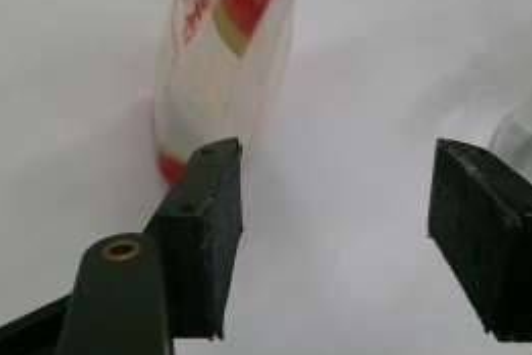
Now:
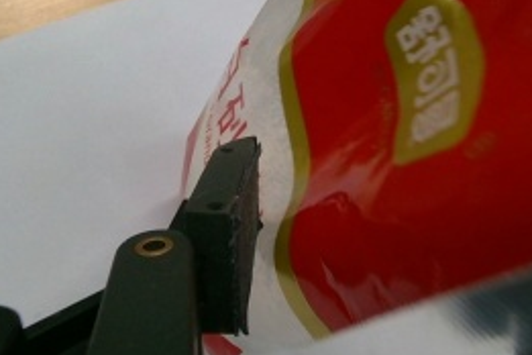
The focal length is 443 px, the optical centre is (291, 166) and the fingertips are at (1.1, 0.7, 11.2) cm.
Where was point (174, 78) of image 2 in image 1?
[154, 0]
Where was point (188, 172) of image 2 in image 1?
[158, 74]
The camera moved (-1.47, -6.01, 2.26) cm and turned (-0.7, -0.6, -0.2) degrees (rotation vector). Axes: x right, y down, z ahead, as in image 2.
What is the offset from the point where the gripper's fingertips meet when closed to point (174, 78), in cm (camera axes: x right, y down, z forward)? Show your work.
Match in image 1: (154, 0)
Lens distortion: small
With the camera's turn undone = (154, 0) rotated by (0.7, 0.6, 0.2) degrees = (159, -6)
Parallax in y = -6 − 78 = -84 px
Pixels from centre = -6 − 166 = -172 px
Depth = (focal length × move down − pixels from centre × move ahead) ÷ parallax = (443 × (-6.01) − (-172) × 2.26) ÷ (-84) = (-2662.43 − (-388.72)) ÷ (-84) = -2273.71 ÷ (-84) = 27.1 cm
Right of the camera = (x − centre x) × depth ÷ focal length = (174 − 291) × 27.1 ÷ 443 = -7.2 cm
Down from the camera = (y − centre y) × depth ÷ focal length = (78 − 166) × 27.1 ÷ 443 = -5.4 cm
Offset = (right, down, depth) − fingertips = (-7.2, -5.4, 27.1) − (1.1, 0.7, 11.2) = (-8.3, -6.1, 15.9) cm
Would closing now pinch that exact spot? no
